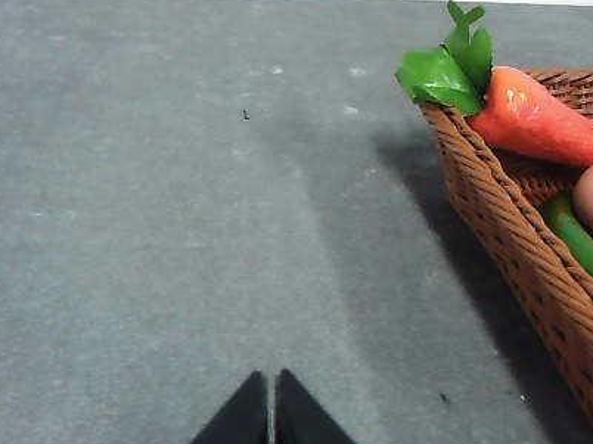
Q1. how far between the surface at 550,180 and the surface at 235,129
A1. 20.6 cm

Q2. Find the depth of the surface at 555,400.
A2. 28.3 cm

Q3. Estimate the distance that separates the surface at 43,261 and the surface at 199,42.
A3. 32.1 cm

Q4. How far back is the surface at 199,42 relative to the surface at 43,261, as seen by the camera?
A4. 26.2 cm

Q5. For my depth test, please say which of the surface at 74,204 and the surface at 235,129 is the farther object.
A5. The surface at 235,129

